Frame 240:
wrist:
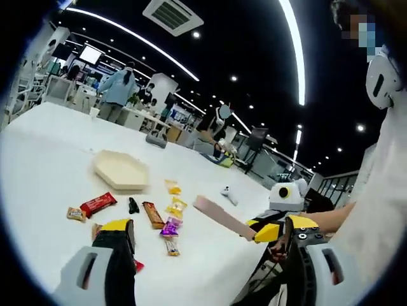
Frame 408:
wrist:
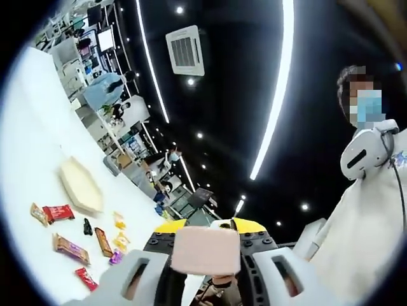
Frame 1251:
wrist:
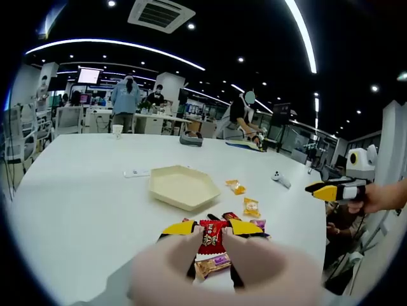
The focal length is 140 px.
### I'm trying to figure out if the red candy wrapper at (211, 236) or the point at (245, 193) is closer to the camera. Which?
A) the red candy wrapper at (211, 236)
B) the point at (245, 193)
A

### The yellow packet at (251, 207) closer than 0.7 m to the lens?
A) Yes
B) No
A

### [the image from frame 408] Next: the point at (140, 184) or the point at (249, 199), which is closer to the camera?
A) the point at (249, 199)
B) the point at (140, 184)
B

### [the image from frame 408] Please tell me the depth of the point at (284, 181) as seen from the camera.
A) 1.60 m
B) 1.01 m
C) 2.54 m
C

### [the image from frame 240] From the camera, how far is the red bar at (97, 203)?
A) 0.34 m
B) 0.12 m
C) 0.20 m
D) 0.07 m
C

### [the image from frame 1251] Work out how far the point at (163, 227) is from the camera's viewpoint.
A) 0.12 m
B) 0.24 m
B

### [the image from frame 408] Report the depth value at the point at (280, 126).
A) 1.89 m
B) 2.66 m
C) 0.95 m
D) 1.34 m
A

